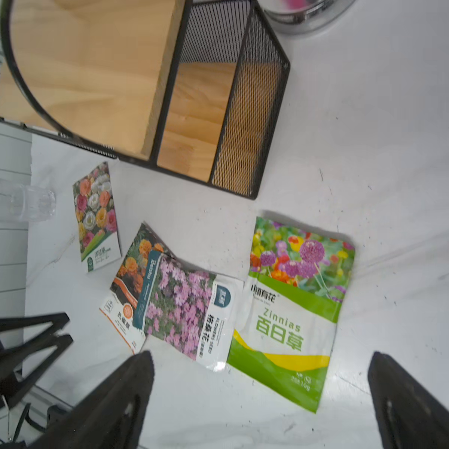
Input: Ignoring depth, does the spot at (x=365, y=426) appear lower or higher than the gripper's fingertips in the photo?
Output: lower
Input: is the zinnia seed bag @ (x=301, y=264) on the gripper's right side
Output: yes
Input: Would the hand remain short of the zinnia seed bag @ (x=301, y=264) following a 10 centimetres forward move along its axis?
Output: yes
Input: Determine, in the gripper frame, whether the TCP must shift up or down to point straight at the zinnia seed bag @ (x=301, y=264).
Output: down
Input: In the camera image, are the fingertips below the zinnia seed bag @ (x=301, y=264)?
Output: yes
